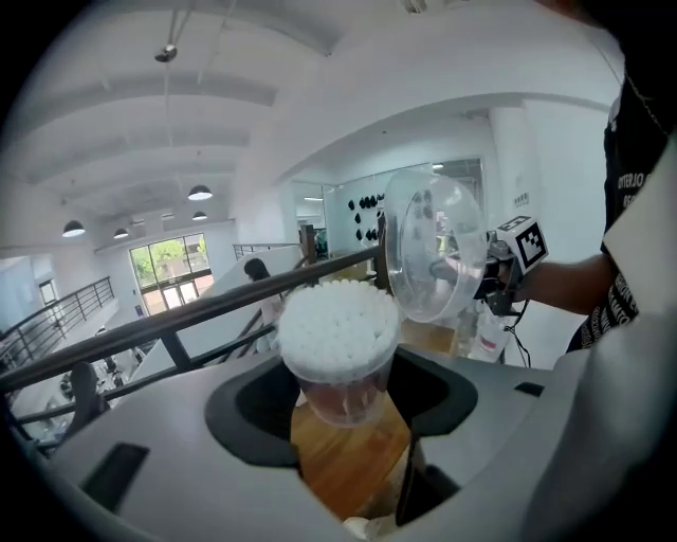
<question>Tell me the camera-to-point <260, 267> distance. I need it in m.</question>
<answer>1.47 meters</answer>
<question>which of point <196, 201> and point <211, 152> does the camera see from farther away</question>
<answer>point <196, 201></answer>
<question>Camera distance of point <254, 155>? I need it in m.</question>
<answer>2.83 meters</answer>
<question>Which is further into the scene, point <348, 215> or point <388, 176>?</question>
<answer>point <348, 215></answer>
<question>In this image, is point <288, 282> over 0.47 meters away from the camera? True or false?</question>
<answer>true</answer>
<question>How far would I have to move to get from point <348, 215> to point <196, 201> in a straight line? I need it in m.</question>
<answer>5.47 meters</answer>
